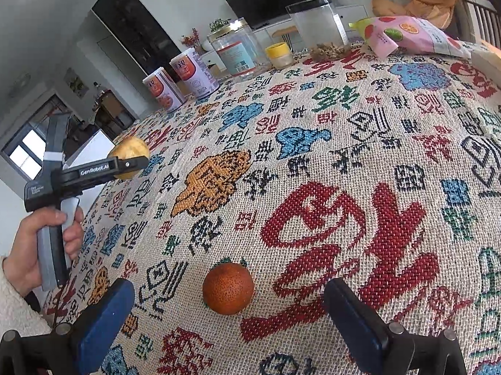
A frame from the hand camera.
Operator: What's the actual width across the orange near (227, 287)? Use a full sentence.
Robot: In reality, the orange near (227, 287) is 1.2 inches wide.
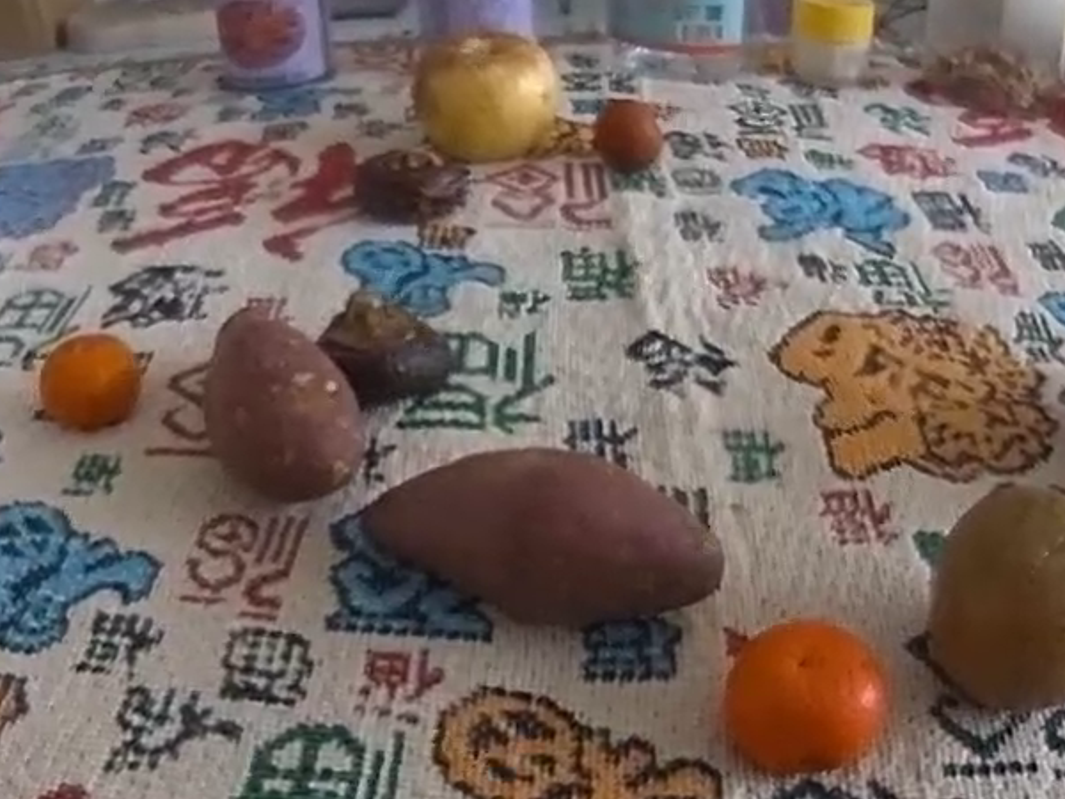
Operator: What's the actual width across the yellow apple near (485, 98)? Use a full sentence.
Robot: In reality, the yellow apple near (485, 98) is 2.5 inches wide.
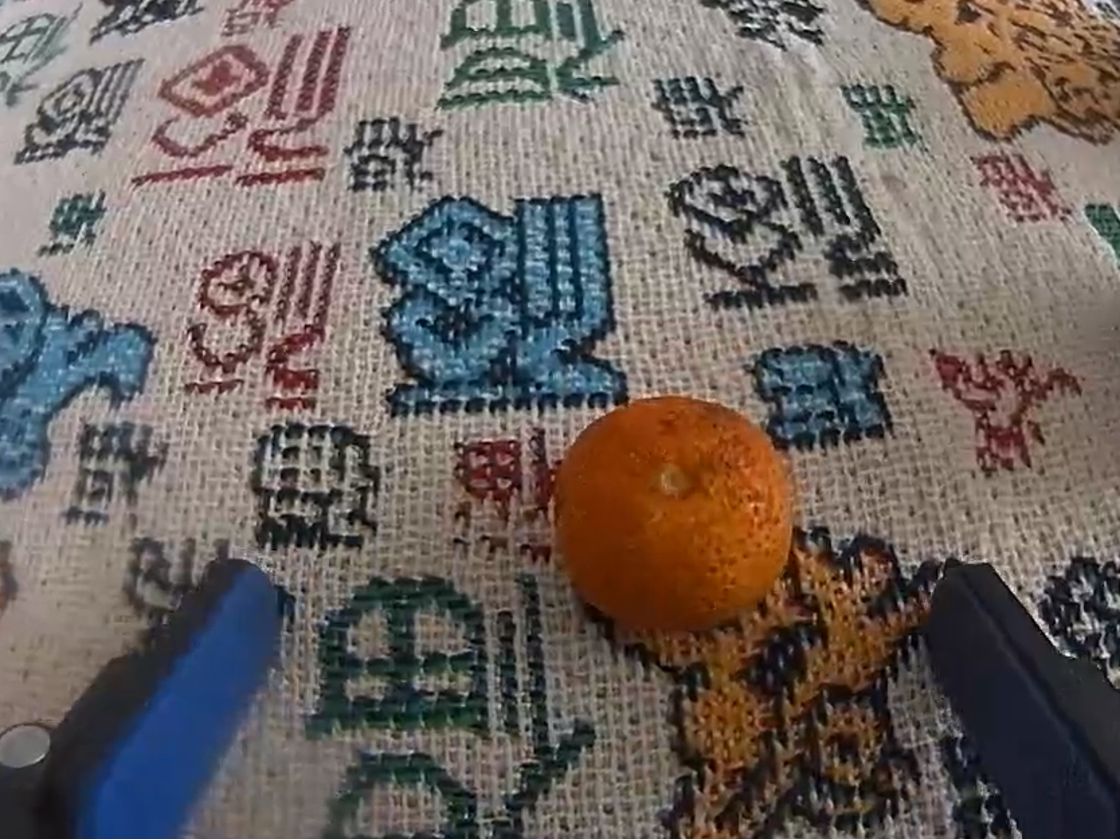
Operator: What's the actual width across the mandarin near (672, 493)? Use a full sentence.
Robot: In reality, the mandarin near (672, 493) is 1.2 inches wide.
